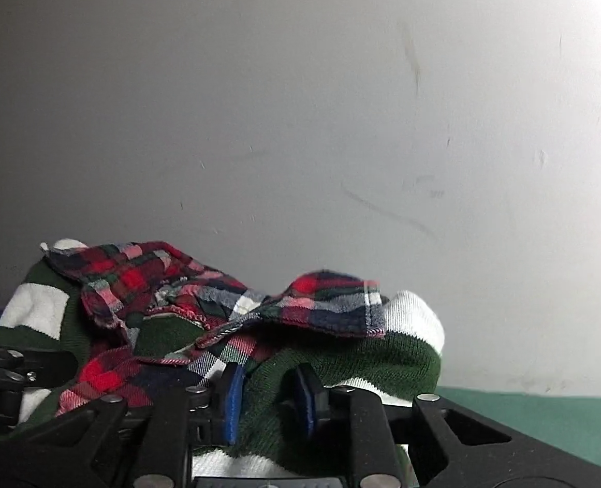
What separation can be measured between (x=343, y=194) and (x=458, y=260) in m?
0.101

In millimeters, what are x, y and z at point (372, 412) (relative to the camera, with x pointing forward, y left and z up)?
(84, -18, -39)

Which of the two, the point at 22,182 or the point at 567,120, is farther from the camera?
the point at 22,182

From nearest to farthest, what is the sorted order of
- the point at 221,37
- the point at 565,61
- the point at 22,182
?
the point at 565,61
the point at 221,37
the point at 22,182

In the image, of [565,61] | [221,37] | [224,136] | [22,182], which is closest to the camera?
[565,61]

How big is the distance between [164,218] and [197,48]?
15.4cm

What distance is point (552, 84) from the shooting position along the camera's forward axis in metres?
0.205

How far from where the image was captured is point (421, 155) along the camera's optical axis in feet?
0.836

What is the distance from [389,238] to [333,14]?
0.168 m

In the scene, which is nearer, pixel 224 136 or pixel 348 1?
pixel 348 1

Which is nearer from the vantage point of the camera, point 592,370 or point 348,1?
point 348,1

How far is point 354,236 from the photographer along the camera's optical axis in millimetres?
293

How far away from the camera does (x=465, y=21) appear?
0.208m

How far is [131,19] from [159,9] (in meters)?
0.029

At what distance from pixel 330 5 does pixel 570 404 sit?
400 millimetres

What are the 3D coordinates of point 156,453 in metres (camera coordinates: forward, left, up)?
(0.060, 0.026, -0.039)

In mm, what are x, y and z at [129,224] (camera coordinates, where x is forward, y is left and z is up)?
(350, 166, 21)

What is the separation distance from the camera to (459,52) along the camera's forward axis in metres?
0.218

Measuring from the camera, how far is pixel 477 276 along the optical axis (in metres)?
0.275

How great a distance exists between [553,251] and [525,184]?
0.058m

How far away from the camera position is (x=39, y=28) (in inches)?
11.27

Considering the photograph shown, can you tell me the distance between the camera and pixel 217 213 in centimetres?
31.8

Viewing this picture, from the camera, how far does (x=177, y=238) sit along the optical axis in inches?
13.33
